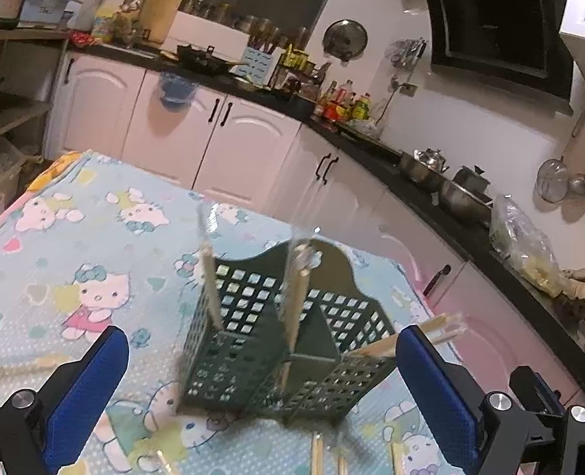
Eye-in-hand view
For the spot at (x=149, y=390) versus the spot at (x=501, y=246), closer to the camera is the spot at (x=149, y=390).
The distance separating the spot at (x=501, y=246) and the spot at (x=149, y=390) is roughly 678 mm.
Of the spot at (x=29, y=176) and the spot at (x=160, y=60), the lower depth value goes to the spot at (x=29, y=176).
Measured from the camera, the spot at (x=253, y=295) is 294 mm away.
